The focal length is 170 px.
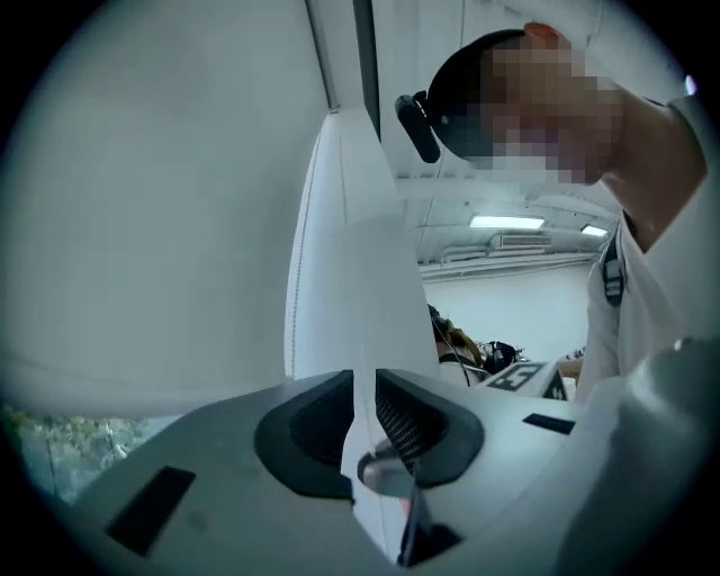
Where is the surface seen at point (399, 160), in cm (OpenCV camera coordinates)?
(35.6, -122.7, 137.6)

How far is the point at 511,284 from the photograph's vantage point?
2.641 meters

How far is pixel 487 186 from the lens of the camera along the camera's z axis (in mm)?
1501

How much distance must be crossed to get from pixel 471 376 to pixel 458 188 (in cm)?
179.8

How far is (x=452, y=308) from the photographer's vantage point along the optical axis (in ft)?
8.533

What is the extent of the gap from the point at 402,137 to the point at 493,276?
9.254ft

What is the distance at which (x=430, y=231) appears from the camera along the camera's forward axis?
7.404ft

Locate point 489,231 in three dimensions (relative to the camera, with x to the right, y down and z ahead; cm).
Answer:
(195.1, -88.3, 217.6)

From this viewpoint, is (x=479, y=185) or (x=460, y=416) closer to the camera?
(x=460, y=416)

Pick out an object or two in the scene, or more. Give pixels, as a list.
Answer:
- chain (295,294)

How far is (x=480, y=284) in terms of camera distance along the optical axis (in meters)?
2.713

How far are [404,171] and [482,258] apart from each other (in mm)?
1914

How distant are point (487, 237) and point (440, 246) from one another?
80.9cm

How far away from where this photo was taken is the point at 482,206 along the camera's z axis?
5.855 ft

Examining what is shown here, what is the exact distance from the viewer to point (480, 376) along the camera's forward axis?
0.520 meters

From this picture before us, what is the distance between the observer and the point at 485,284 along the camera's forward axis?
2702 millimetres
